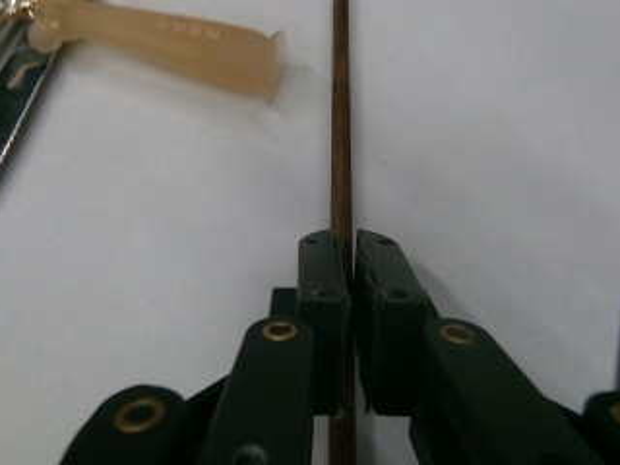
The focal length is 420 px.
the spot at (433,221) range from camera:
118mm
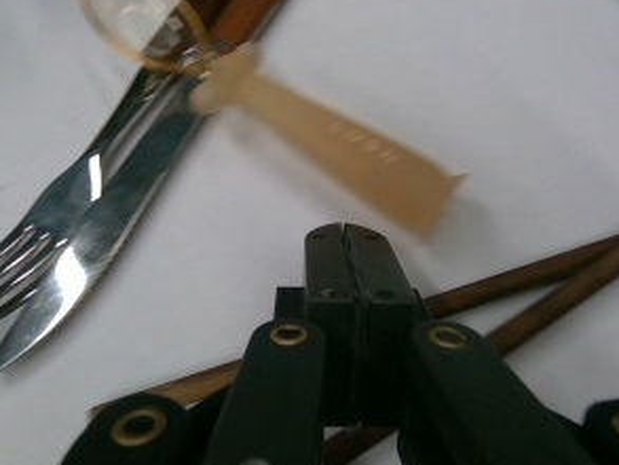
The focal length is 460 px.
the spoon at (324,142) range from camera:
123mm
